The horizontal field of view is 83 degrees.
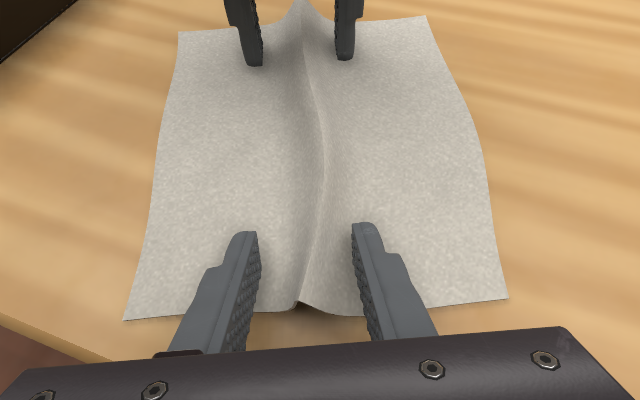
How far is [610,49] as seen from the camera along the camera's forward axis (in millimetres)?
233

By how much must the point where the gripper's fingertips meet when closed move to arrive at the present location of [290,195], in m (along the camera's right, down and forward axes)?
(-0.008, -0.023, 0.018)

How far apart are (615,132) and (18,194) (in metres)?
0.324

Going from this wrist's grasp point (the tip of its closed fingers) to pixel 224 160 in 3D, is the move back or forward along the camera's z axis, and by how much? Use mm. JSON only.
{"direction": "forward", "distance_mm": 34}

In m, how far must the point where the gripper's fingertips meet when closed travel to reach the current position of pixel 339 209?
0.024

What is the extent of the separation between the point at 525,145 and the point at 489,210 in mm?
50

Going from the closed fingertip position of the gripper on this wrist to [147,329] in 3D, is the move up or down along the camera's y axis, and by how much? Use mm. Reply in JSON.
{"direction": "down", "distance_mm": 35}

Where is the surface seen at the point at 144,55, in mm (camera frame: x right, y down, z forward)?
(-118, -97, 244)

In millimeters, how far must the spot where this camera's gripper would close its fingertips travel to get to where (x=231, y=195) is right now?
51

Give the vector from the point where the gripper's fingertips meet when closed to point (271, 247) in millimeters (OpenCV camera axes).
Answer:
(-16, 2, 8)

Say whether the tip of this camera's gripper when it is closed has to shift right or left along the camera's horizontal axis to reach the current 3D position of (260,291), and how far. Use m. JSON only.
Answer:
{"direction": "left", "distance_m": 0.020}

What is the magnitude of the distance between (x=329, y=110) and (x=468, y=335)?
145mm

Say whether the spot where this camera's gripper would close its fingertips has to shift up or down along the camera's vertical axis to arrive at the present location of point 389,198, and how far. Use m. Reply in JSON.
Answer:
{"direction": "up", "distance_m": 0.022}

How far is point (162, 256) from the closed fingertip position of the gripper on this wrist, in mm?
68

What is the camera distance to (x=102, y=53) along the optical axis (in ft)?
0.807

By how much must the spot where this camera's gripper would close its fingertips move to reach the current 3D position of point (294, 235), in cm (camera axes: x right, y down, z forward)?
(-0.5, -0.4, 0.6)

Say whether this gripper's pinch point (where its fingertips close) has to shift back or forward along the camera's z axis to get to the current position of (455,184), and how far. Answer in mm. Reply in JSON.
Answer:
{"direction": "forward", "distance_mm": 23}

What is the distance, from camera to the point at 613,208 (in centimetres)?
17.7

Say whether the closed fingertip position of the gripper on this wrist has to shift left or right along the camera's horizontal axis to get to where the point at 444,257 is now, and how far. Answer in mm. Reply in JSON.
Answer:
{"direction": "right", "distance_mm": 63}

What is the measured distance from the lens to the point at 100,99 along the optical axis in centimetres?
22.5
